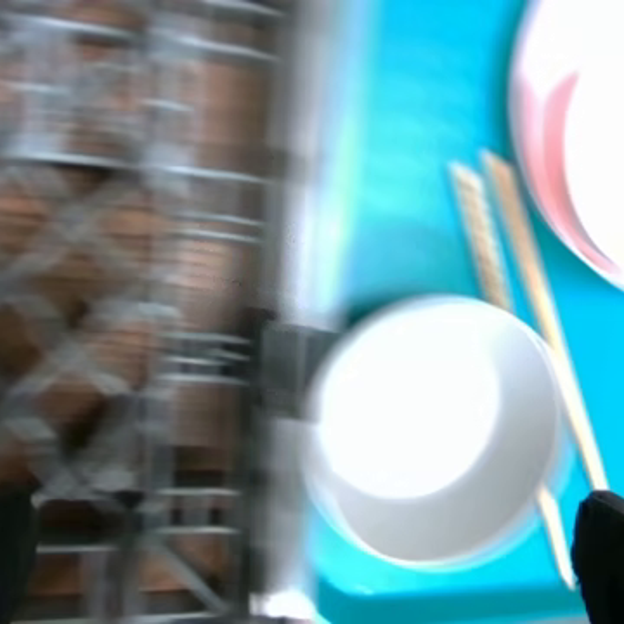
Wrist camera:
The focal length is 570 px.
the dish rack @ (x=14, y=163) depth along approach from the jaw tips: 163 millimeters
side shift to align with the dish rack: left by 120 millimeters
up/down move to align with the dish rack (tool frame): up by 26 millimeters
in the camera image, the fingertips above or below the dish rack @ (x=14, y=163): below
